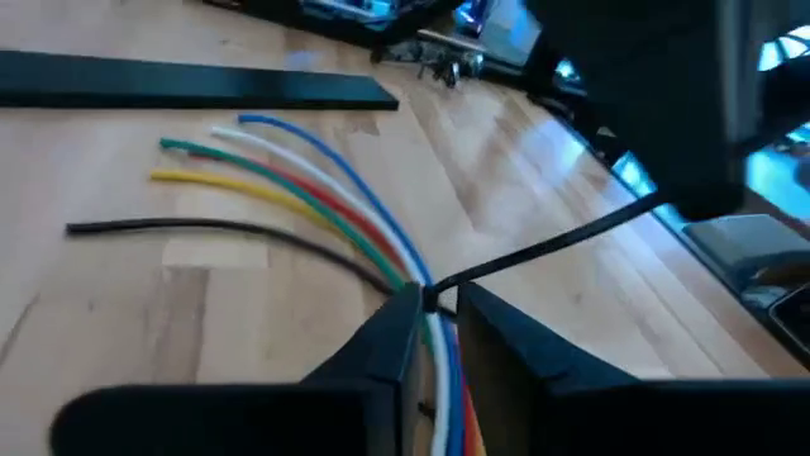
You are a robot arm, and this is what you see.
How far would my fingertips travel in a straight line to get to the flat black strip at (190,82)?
27 centimeters
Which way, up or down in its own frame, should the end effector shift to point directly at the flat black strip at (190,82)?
up
